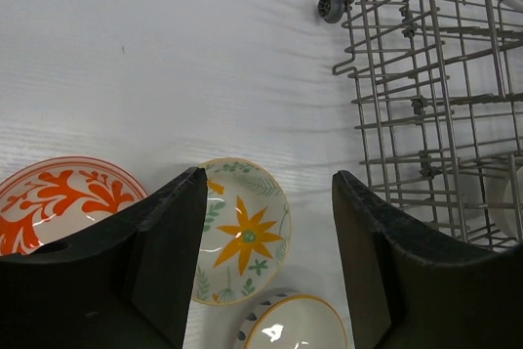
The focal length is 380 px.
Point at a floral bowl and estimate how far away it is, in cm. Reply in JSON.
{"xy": [247, 231], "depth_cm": 37.1}
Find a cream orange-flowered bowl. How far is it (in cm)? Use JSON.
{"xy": [56, 196], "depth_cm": 28.9}
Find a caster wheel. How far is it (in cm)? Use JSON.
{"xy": [332, 5], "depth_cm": 43.5}
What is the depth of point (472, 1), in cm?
60.1
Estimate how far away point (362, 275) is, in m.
0.10
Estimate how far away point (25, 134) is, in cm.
29.9
